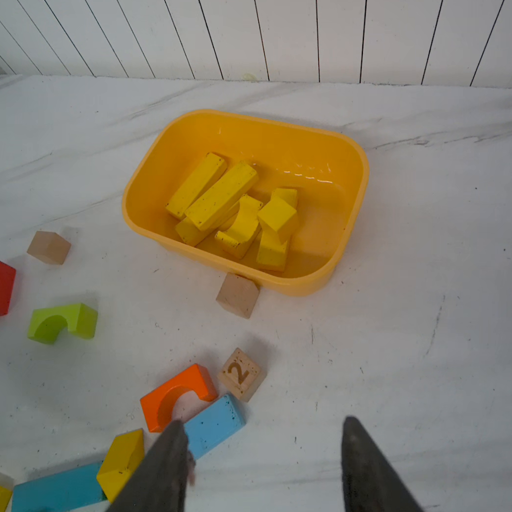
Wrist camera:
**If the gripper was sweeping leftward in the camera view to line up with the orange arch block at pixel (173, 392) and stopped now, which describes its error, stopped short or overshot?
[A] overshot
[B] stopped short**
[B]

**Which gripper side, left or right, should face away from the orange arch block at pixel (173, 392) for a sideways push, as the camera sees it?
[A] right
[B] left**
[A]

